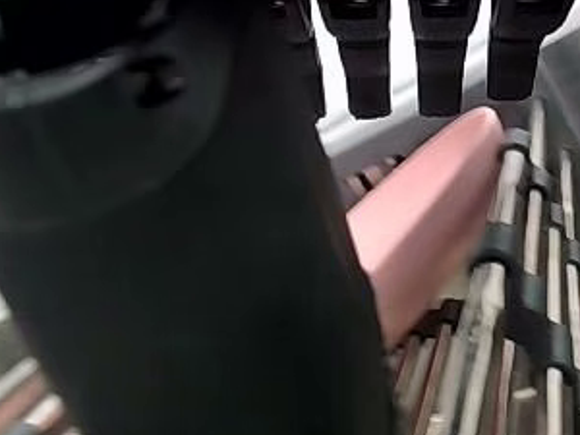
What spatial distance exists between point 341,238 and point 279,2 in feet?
0.116

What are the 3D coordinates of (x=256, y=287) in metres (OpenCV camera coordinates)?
(-0.003, 0.007, 0.063)

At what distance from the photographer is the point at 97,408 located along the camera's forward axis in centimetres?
6.8

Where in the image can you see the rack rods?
(521,312)

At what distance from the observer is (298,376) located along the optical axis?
6.9 centimetres

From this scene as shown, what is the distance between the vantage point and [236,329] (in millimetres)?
65

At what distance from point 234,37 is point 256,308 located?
28 mm

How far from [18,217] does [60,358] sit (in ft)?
0.053

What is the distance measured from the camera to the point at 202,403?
0.069 meters

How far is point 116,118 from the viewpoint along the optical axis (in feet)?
0.179

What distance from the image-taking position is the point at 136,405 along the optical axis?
0.068 metres

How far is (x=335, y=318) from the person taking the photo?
70mm

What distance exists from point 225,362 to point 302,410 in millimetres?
13

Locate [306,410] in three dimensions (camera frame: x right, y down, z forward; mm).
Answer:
(2, 22, 72)

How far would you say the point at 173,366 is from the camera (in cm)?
6.6
